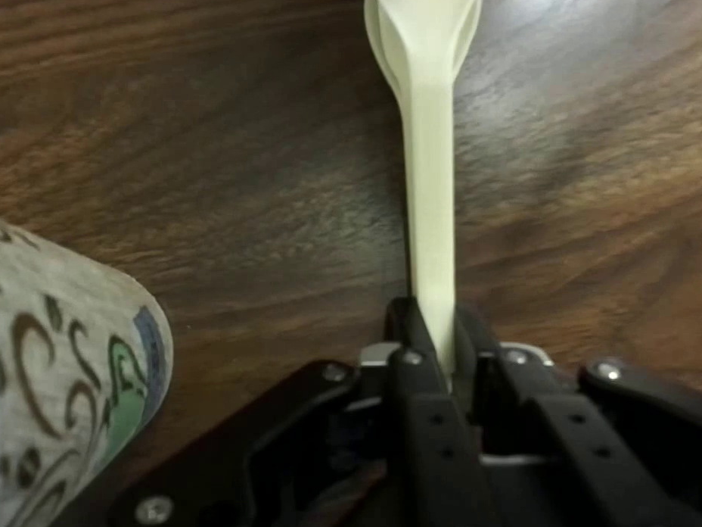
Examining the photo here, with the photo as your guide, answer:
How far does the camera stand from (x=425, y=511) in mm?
75

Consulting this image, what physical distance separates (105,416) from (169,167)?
0.306ft

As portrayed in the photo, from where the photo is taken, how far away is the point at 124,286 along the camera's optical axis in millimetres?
155

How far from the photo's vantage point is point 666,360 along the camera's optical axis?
0.177m

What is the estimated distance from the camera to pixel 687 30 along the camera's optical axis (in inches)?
7.22

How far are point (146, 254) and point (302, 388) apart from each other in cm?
9.0

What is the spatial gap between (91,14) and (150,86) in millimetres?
32

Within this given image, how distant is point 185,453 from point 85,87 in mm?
140

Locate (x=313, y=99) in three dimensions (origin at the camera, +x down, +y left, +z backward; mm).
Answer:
(-54, 12, -182)

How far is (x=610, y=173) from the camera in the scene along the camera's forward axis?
0.181 metres

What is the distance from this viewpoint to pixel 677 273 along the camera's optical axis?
0.178 metres

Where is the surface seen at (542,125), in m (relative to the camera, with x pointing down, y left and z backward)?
(-0.045, -0.062, -0.182)

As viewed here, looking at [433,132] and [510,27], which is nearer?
[433,132]

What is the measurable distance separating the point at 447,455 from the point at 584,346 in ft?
0.348

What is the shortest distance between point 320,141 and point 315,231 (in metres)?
0.030

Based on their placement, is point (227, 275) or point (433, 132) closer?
point (433, 132)

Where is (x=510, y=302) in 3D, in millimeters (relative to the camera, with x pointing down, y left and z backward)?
(12, -51, -178)

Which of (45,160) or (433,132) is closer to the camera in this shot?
(433,132)

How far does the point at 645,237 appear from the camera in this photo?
0.179 metres

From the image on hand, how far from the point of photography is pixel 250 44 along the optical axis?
184 mm

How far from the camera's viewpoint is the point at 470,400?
145mm
